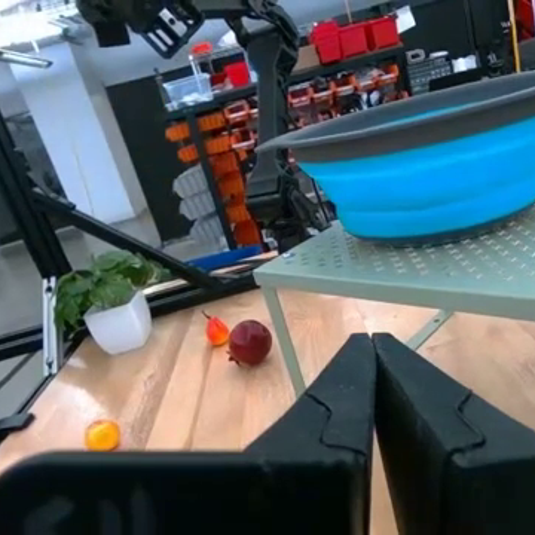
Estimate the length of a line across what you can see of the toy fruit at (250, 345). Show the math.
Physical size ~ 4.9 cm
Edges: (250, 320), (250, 364)
Size in the image = 364 - 320 = 44 px
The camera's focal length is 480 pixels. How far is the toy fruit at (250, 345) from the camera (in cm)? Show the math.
Depth = focal length * physical size / size in the image = 480 * 4.9 / 44 = 53.5 cm
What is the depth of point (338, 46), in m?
2.180
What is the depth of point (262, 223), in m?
0.767
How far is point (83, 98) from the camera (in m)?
4.832
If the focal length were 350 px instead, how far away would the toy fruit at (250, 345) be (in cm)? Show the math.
Depth = focal length * physical size / size in the image = 350 * 4.9 / 44 = 39.0 cm
